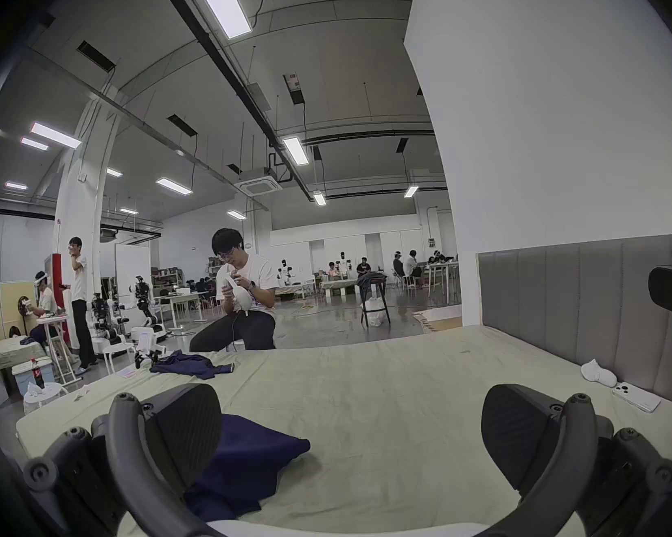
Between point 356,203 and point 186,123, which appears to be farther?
point 356,203

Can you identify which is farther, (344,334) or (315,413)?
(344,334)

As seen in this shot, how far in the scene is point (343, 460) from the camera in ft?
1.14

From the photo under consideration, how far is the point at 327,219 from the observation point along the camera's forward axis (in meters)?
8.03

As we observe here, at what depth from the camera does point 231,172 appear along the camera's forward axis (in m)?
7.42

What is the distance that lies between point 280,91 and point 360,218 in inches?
192.26

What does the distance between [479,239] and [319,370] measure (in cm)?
113.0

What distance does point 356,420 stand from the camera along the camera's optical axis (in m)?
0.48

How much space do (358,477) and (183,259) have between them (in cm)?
993.5

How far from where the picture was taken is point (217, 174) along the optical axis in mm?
6315

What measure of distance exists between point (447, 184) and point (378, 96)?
5.04 meters

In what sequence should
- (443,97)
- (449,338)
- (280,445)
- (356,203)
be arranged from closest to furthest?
(280,445) → (449,338) → (443,97) → (356,203)

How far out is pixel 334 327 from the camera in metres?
3.59

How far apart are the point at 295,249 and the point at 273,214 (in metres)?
1.60

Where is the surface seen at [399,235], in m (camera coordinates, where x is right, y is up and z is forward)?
(2.171, 1.134, 7.667)

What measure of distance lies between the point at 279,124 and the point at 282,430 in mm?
6891

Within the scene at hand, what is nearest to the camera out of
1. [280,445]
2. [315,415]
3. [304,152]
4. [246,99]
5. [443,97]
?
[280,445]

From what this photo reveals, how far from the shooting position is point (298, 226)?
316.28 inches

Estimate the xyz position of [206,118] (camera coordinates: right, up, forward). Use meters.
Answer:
(-3.479, 3.987, 4.718)

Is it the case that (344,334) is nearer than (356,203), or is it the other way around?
(344,334)

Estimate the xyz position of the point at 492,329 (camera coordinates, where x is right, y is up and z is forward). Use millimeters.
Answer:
(750, -292, 922)

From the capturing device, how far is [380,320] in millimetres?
3205

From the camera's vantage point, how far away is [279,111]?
5.14 meters
